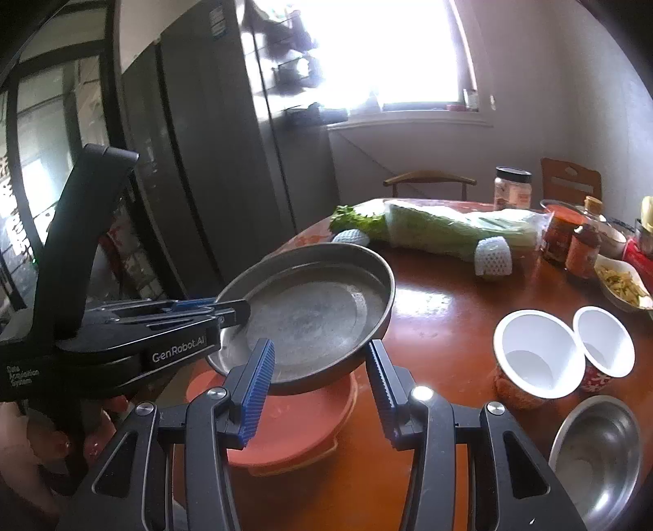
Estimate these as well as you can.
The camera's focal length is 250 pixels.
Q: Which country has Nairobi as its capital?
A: Kenya
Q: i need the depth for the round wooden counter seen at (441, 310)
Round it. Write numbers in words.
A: Twelve inches
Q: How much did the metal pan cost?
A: The photo can't tell us that.
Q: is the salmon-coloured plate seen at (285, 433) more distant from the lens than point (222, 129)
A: Nope
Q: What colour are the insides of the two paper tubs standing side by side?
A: White
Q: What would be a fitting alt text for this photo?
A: A gripper reaches over a cluttered kitchen table with a pan, leafy greens and bowls near a bright window.
